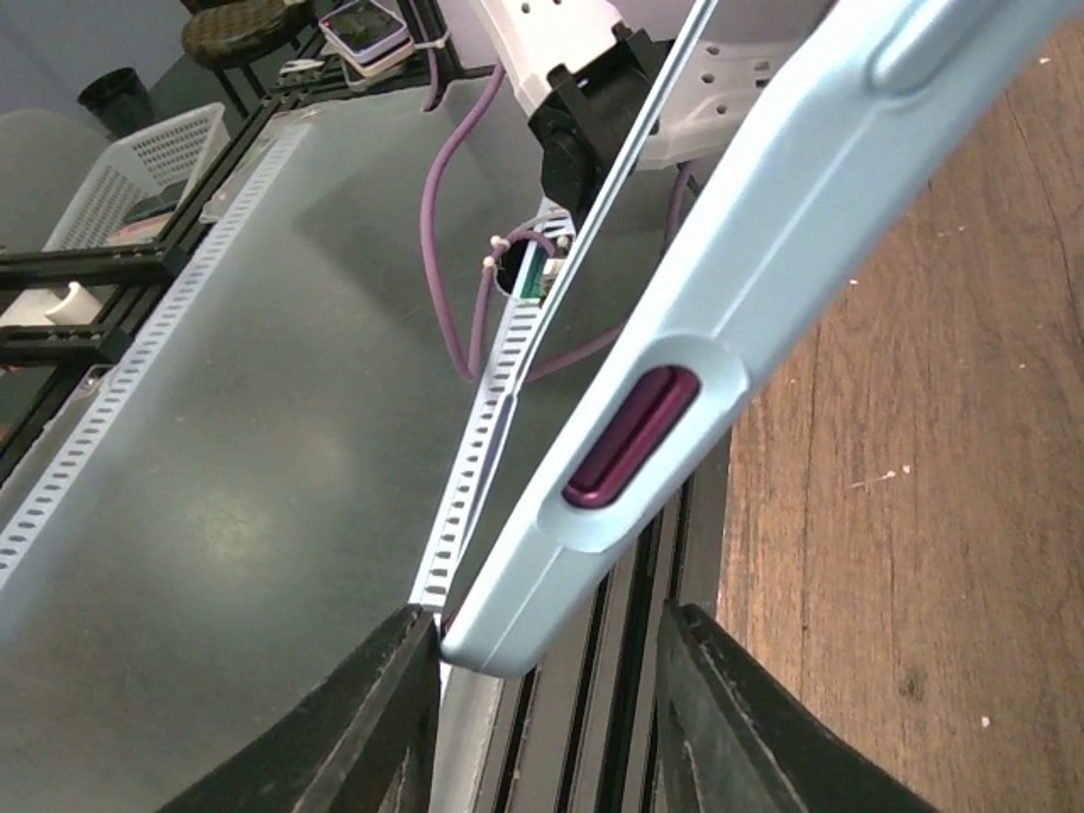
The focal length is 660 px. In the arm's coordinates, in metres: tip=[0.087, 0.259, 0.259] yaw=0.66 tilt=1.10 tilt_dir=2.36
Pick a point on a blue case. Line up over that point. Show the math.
Blue case: at (712, 322)
Spot straight below the gripper: (549, 645)
Offset right in the image ≈ 0.026 m
Offset up in the image ≈ 0.006 m
Image right, in the arm's axes = (cos(yaw), sin(yaw)) = (cos(0.66), sin(0.66)) = (0.790, 0.613)
Image up, in the arm's axes = (-sin(yaw), cos(yaw)) = (-0.613, 0.790)
Move = offset right × image right + offset up × image up = 0.026 × (0.790, 0.613) + 0.006 × (-0.613, 0.790) = (0.017, 0.021) m
Target = tip + move = (0.087, 0.259) + (0.017, 0.021) = (0.104, 0.280) m
Length of the move = √(0.017² + 0.021²) = 0.027 m
Lined up to begin with (within 0.02 m)? 0.027 ≥ 0.02, so no
